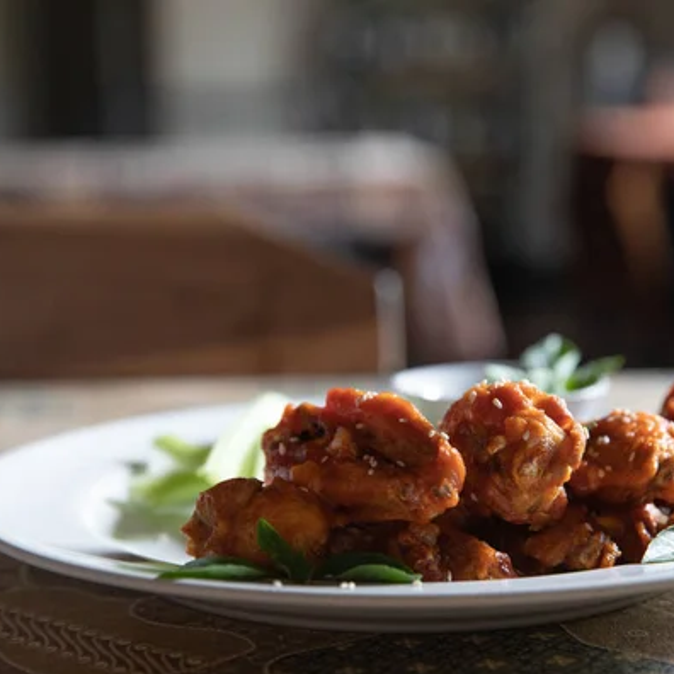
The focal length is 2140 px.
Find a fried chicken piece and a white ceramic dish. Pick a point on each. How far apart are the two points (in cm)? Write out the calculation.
Fried chicken piece: at (366, 456), depth ~ 54.6 cm
White ceramic dish: at (467, 376), depth ~ 77.6 cm
Offset across the image ~ 4.2 cm
Depth offset = 77.6 - 54.6 = 23.0 cm
Distance = sqrt(offset across the image**2 + depth offset**2) = sqrt(4.2**2 + 23.0**2) = 23.4 cm
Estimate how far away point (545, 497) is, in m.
0.54
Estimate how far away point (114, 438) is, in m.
0.73
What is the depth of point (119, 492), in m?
0.68
